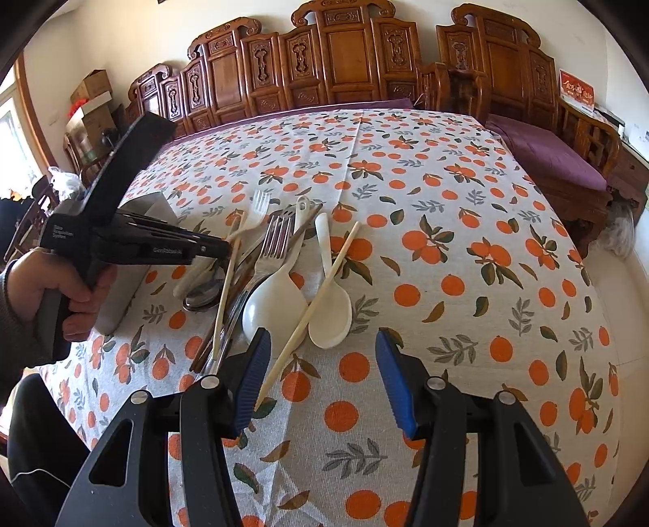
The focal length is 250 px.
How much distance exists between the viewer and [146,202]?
0.312 m

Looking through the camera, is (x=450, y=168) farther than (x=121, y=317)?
Yes

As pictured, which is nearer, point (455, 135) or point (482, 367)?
point (482, 367)

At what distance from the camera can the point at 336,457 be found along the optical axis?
123 millimetres

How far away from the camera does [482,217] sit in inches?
9.18

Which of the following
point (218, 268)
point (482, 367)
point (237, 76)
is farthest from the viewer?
point (237, 76)

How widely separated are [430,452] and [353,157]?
38.0 centimetres

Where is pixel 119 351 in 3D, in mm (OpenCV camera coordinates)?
(-220, 84, 193)

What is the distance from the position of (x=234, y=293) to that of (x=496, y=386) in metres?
0.224

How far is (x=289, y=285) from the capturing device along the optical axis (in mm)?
191

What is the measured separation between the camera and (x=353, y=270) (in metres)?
0.214

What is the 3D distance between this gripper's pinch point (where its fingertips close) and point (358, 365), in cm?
4.7

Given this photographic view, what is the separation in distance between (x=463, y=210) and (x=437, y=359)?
179mm

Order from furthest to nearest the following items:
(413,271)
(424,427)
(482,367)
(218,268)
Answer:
(218,268) > (413,271) > (482,367) > (424,427)

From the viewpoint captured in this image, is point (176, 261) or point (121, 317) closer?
point (176, 261)

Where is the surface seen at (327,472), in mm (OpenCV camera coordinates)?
(3, 121, 117)

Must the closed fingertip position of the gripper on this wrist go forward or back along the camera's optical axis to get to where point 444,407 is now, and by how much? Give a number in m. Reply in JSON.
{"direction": "back", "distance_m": 0.066}

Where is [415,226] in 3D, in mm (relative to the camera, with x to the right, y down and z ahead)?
(93, -48, 238)

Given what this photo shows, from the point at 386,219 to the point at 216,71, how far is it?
1540 mm

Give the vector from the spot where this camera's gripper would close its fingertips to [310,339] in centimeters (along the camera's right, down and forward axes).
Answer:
(-1.1, 1.2, 4.9)

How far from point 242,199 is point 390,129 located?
325 millimetres

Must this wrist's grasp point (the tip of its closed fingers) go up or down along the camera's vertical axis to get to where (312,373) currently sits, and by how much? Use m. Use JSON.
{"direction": "down", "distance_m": 0.032}

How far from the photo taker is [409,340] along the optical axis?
0.545 ft

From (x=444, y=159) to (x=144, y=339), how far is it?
0.457 m

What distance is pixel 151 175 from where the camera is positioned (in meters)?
0.546

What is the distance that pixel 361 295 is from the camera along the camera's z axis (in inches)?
7.76

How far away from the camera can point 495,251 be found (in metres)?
0.201
